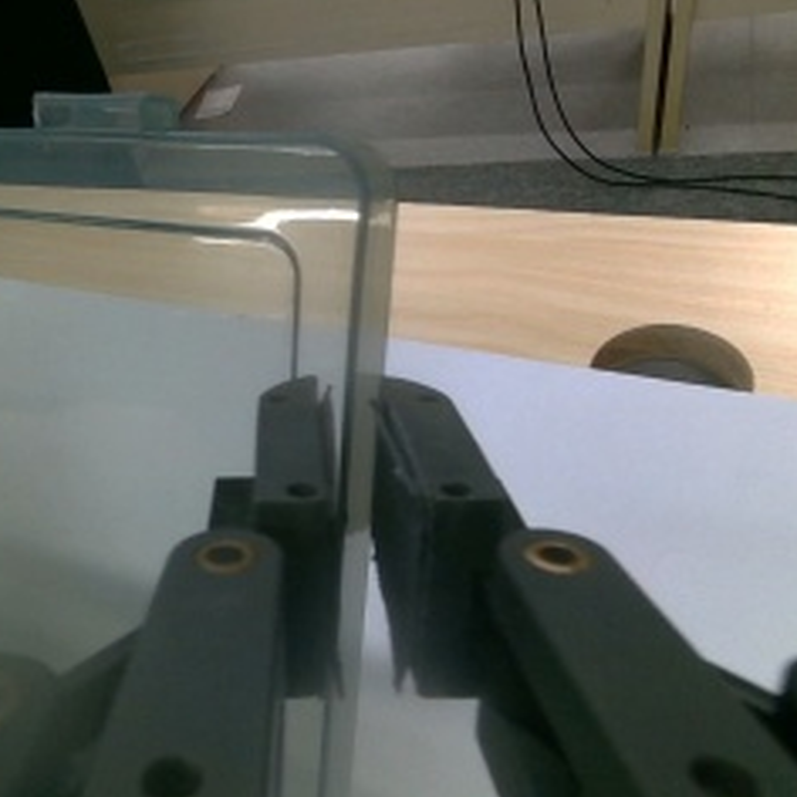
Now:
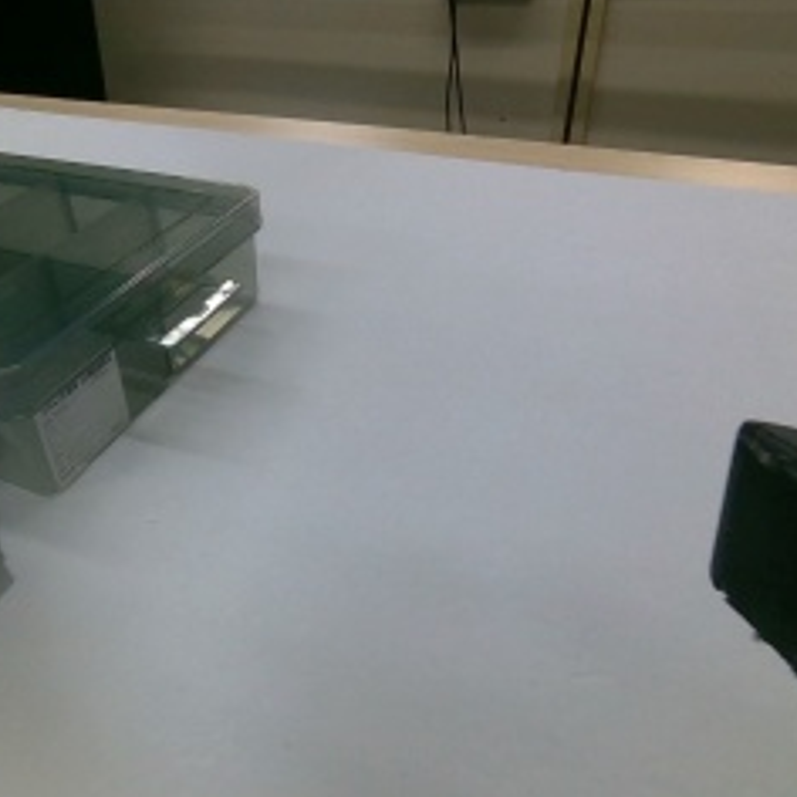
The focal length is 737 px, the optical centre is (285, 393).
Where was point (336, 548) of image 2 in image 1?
out of view
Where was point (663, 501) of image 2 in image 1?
out of view
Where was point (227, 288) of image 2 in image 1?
out of view
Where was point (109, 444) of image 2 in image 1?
out of view
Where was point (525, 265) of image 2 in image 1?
out of view
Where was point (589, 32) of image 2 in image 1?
out of view
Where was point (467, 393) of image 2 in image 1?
out of view
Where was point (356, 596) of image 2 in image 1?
out of view
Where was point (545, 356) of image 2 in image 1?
out of view
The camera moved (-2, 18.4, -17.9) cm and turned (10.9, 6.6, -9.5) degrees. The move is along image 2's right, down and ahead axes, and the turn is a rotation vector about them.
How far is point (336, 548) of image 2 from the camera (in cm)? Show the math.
Match in image 1: out of view, so can't triangulate
Depth ≈ 19.1 cm
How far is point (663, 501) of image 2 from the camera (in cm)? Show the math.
Match in image 1: out of view, so can't triangulate
Depth ≈ 19.6 cm
